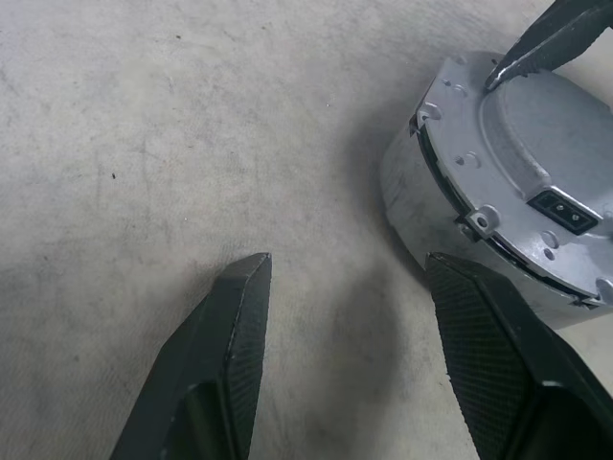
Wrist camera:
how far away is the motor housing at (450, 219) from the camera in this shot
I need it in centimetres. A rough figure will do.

8 centimetres

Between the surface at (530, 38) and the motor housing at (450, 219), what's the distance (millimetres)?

67 millimetres

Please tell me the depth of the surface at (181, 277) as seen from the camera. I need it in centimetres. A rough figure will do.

8 centimetres

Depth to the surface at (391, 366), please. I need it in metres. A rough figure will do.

0.08 metres

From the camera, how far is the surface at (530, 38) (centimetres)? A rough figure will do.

11 centimetres

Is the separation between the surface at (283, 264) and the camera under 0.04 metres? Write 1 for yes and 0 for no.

0

